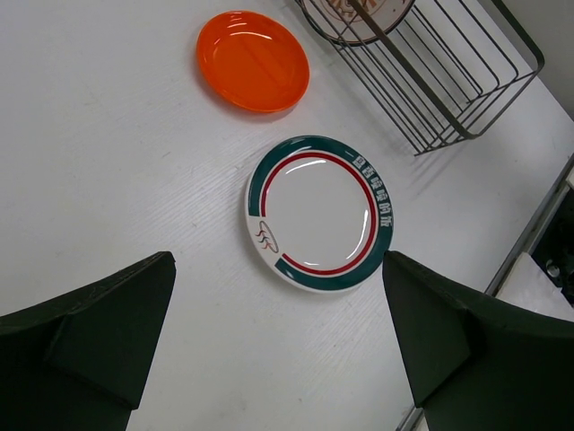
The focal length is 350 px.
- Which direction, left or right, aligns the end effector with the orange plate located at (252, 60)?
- Left.
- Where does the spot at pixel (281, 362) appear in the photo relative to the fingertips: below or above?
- Below.
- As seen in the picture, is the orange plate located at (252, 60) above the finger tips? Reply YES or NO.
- YES.
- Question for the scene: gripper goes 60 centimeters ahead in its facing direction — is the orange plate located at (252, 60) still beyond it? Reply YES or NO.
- NO.
